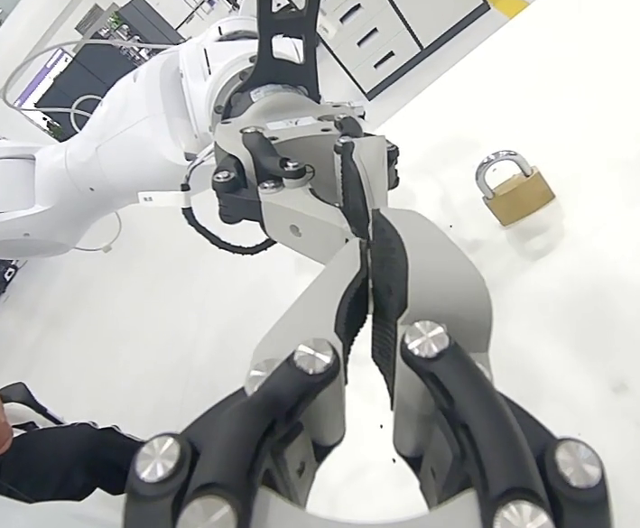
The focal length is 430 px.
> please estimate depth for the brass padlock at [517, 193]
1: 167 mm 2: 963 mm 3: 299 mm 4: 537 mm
3
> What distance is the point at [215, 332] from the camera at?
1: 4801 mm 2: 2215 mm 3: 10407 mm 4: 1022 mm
2
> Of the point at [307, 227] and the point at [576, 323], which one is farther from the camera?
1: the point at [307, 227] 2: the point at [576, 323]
2
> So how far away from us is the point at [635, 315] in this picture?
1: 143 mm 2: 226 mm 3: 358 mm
2
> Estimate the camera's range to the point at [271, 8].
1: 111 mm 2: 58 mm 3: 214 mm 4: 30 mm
3
